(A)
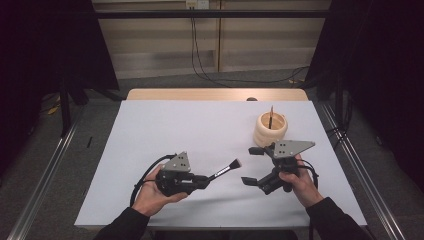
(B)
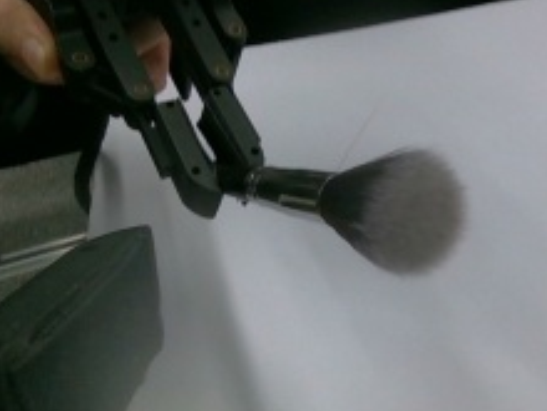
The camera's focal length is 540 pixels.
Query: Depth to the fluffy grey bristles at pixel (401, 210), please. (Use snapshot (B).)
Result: ~10.0 centimeters
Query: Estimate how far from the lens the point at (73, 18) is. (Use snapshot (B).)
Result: ~20.4 centimeters
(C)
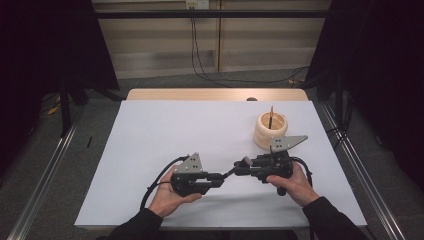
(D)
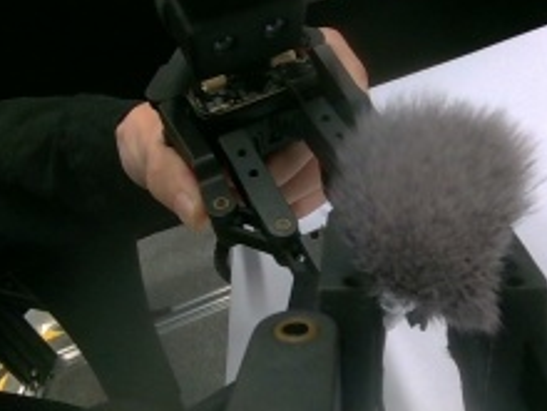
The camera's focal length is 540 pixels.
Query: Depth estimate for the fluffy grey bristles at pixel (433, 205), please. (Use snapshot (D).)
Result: ~7.2 centimeters
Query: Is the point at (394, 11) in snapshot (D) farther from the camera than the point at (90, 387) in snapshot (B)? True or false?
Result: true
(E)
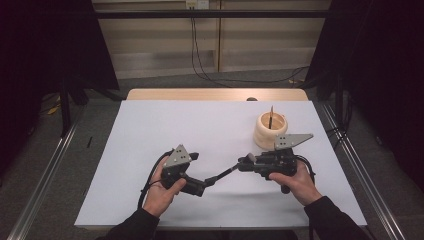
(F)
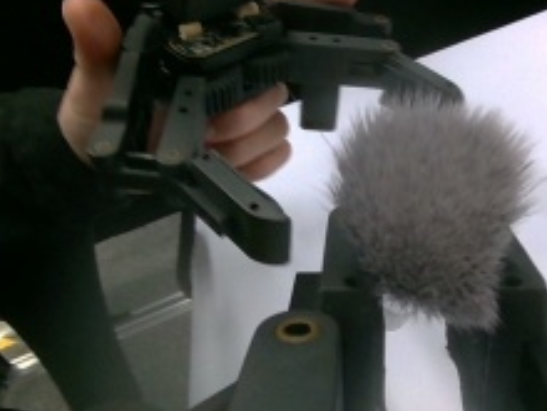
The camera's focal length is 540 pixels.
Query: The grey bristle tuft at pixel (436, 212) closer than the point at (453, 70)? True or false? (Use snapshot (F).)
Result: true
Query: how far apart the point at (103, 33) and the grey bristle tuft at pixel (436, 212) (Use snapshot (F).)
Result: ~19.3 centimeters
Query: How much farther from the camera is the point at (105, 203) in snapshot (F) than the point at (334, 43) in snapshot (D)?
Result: 10.5 centimeters
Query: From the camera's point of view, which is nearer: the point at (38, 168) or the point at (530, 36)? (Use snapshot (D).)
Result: the point at (38, 168)
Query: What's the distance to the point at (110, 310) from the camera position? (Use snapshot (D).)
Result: ~47.3 centimeters
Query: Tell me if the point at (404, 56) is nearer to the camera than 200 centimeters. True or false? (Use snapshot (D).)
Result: true
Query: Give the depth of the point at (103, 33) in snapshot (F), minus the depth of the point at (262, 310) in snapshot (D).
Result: -9.4 centimeters
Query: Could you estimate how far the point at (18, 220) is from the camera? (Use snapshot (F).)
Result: ~34.8 centimeters
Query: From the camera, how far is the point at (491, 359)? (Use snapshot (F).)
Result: ~7.1 centimeters
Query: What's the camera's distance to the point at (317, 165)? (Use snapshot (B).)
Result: ~35.7 centimeters
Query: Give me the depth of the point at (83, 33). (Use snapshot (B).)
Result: ~20.5 centimeters
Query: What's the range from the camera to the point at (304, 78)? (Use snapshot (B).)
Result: ~46.6 centimeters
